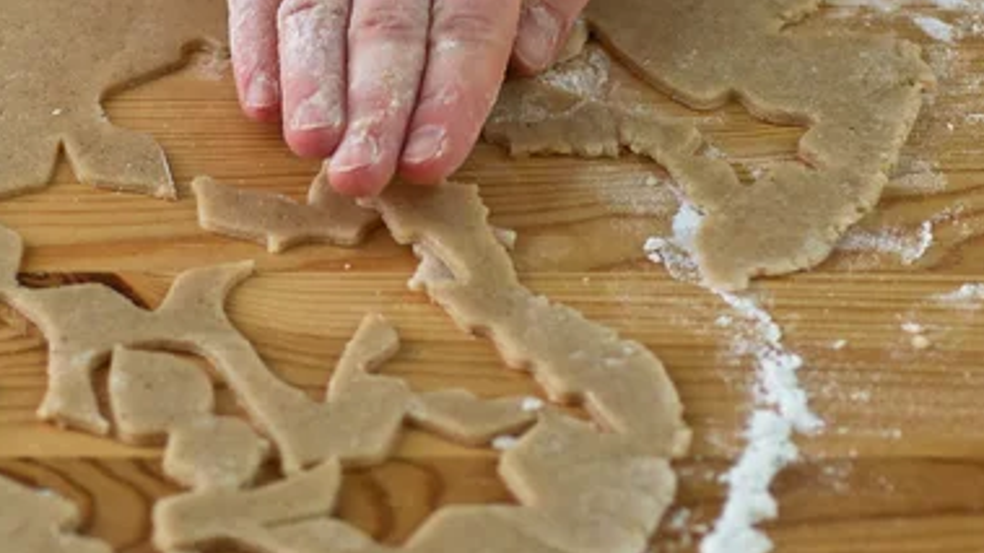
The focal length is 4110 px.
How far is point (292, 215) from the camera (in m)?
0.97
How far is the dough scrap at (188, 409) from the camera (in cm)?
92.5
